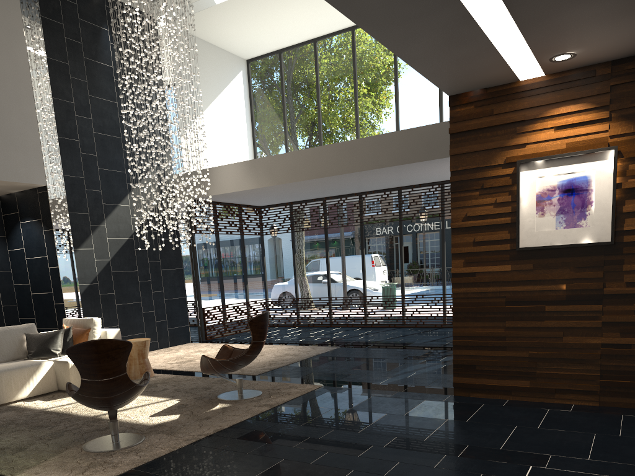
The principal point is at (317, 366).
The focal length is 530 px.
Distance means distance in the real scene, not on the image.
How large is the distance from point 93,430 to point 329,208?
8.05 m

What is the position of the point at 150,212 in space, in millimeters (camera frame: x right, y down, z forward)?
(-2735, -2523, 8783)

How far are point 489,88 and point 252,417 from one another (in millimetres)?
3618

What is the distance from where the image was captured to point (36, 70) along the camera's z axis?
782cm

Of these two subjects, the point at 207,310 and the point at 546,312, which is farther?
the point at 207,310

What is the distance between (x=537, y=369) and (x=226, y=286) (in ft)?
26.1

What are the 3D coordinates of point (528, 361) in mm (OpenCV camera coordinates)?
(1950, -50, 4938)

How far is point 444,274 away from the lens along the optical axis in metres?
10.5

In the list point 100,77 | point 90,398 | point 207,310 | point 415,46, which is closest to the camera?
point 415,46

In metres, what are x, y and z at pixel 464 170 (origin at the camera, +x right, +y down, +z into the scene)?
(1.35, -1.80, 4.91)

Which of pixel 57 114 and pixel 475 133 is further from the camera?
pixel 57 114

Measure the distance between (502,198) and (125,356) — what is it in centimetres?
350

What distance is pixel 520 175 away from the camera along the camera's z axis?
183 inches

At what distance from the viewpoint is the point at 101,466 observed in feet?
12.9

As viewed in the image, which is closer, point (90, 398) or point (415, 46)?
point (415, 46)

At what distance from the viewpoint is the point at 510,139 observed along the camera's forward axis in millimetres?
4656

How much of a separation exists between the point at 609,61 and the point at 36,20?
777cm

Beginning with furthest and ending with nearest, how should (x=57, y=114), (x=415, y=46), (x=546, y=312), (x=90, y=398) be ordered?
(x=57, y=114) > (x=546, y=312) > (x=90, y=398) > (x=415, y=46)

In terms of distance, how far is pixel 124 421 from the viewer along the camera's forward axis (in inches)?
203

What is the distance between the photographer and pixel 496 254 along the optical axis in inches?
193

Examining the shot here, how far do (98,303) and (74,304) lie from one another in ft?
1.50

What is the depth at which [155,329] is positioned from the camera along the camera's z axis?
9.93 m

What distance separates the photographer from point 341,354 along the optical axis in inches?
324
